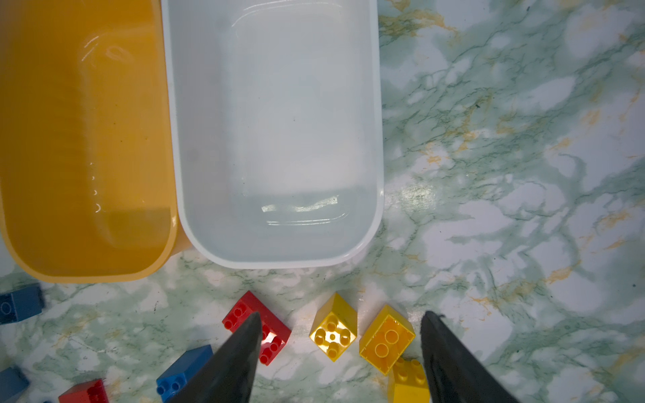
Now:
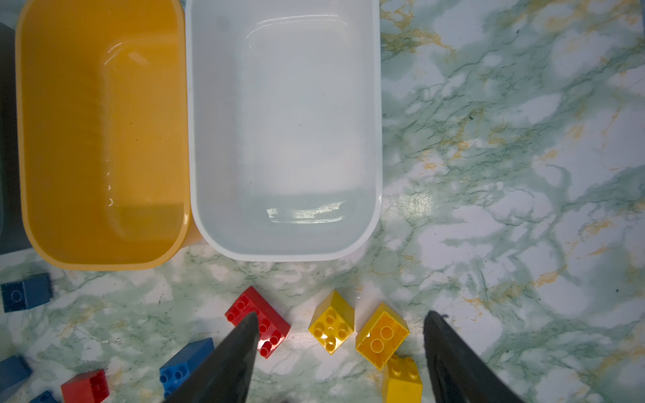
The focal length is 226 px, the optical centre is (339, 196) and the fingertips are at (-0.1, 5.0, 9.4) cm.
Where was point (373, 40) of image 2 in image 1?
[370, 23]
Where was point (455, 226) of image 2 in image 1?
[462, 222]
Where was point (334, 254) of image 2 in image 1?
[334, 259]
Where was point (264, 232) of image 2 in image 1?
[259, 236]
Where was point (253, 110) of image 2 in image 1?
[243, 105]
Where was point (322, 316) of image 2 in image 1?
[324, 322]
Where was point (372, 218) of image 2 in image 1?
[374, 218]
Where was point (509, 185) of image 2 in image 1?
[519, 177]
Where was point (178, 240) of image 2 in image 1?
[167, 247]
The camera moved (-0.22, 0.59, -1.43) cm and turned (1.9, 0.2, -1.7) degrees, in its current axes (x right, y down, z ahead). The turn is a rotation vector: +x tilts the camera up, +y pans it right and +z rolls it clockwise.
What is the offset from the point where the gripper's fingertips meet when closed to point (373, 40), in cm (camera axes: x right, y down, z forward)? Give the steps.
In image 1: (370, 23)
Lens distortion: small
Without the rotation = (370, 23) rotated by (-1.9, -0.2, 1.7) degrees = (373, 36)
Parallax in y = 36 − 40 = -4 px, too small to triangulate
Depth ≈ 17.0 cm
Right of the camera ≈ 2.5 cm
Down from the camera ≈ -11.1 cm
Offset = (right, down, depth) − fingertips = (2.5, -11.1, 17.0) − (-0.1, 5.0, 9.4) = (2.6, -16.1, 7.6) cm
Between the fingers? no
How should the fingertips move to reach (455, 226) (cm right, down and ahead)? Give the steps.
In image 1: (462, 222)
Lens distortion: small
Without the rotation = (462, 222) rotated by (-1.9, -0.2, 1.7) degrees = (461, 233)
Parallax in y = 233 − 226 = 7 px, too small to triangulate
Depth ≈ 23.9 cm
Right of the camera ≈ 12.2 cm
Down from the camera ≈ 2.9 cm
Offset = (right, down, depth) − fingertips = (12.2, 2.9, 23.9) − (-0.1, 5.0, 9.4) = (12.3, -2.1, 14.5) cm
Between the fingers? no
